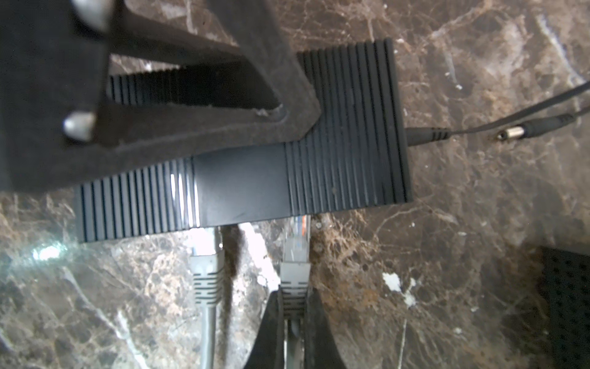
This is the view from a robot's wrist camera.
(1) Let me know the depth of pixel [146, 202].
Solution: About 3.3 inches.
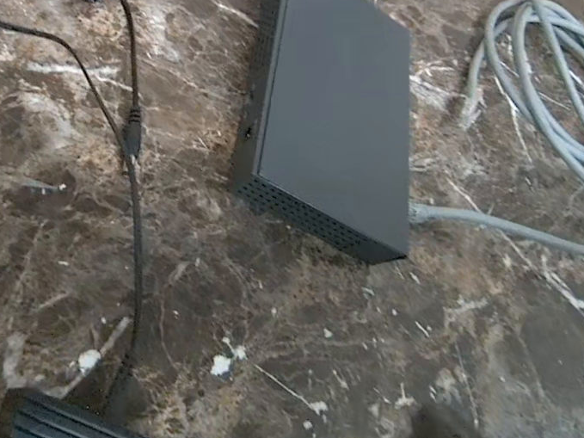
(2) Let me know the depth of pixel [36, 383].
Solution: About 8.8 inches.
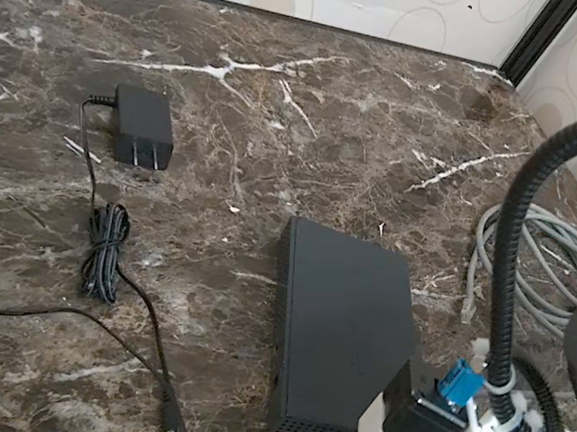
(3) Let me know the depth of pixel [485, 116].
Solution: About 29.4 inches.
